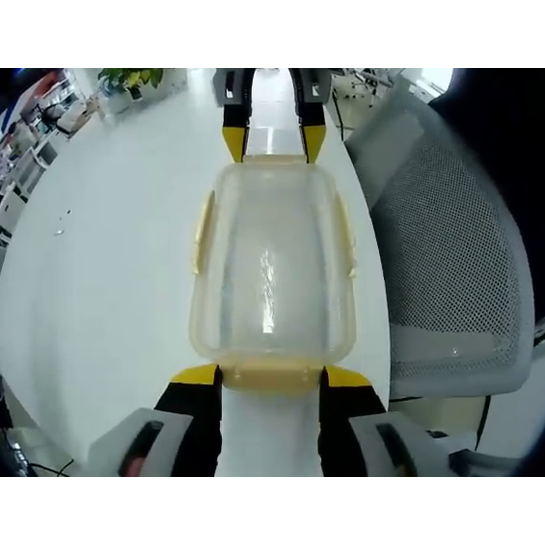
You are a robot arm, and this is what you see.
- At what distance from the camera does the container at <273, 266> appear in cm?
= 18.7
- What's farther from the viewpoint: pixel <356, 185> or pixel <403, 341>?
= pixel <356, 185>
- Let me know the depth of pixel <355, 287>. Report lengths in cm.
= 22.4
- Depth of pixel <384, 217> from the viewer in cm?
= 28.1
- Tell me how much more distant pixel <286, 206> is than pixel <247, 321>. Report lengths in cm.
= 3.0
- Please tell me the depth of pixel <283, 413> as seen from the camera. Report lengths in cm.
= 17.4
